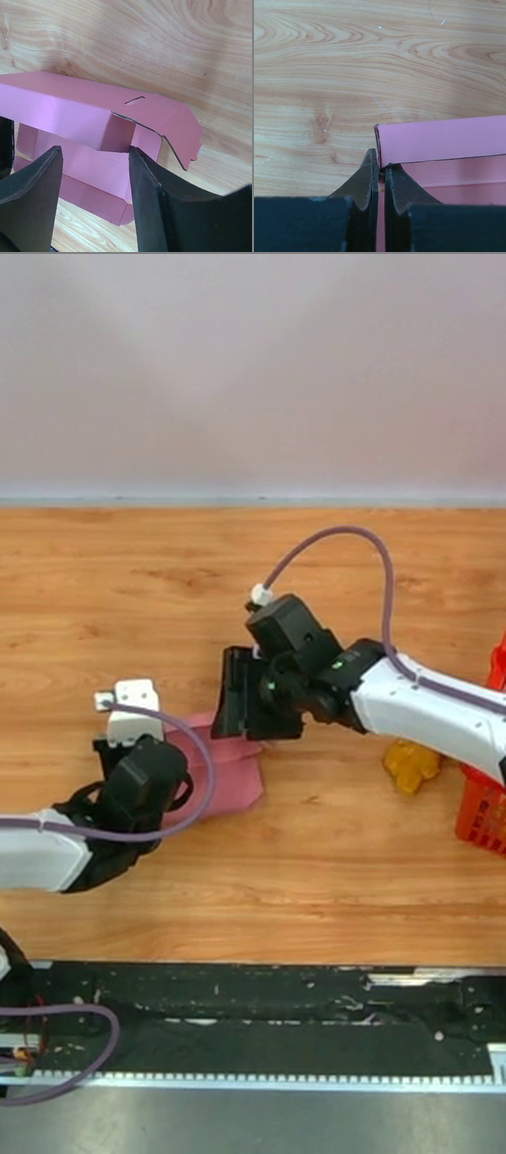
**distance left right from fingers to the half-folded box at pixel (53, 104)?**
Left 2.0 centimetres.

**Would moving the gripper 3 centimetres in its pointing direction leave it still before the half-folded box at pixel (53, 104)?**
No.

